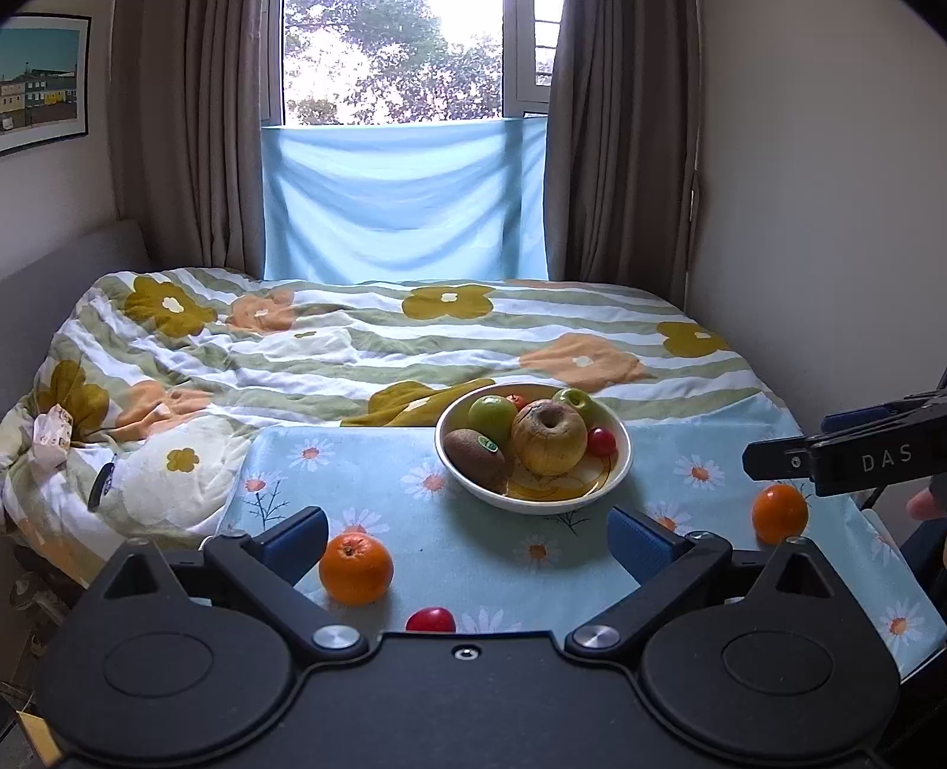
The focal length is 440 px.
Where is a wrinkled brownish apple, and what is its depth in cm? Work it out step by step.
Position in the image: (550, 436)
Opposite edges: (549, 399), (549, 475)
Span in pixels = 475 − 399 = 76 px
True span ≈ 7.1 cm
Distance from the camera = focal length × true span / span in pixels = 440 × 7.1 / 76 = 41.1 cm
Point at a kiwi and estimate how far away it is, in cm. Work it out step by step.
Position in the image: (474, 455)
Opposite edges: (445, 436), (507, 478)
Span in pixels = √((507 − 445)² + (478 − 436)²) = 75 px
True span ≈ 7.0 cm
Distance from the camera = focal length × true span / span in pixels = 440 × 7.0 / 75 = 41.1 cm
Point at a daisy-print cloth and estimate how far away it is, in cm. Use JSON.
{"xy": [501, 569], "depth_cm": 34.1}
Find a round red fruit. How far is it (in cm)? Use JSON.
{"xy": [435, 617], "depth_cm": 28.0}
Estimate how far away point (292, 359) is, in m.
1.011
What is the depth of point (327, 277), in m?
1.640
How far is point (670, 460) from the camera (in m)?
0.446
